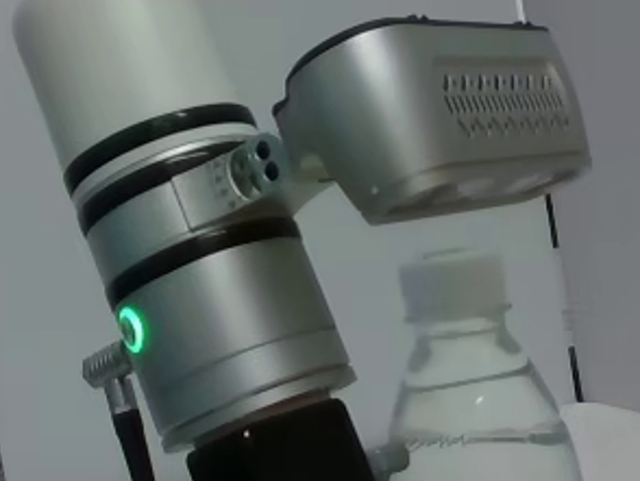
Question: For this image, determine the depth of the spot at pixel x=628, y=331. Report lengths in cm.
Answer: ~88.9 cm

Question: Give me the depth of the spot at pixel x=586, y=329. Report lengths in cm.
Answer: ~93.2 cm

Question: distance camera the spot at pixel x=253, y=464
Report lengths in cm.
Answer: ~32.5 cm

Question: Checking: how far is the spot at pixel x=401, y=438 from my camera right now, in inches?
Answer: ~16.3 in

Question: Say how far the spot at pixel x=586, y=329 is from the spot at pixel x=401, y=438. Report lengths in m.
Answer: ~0.543 m

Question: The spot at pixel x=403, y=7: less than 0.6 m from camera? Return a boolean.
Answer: false

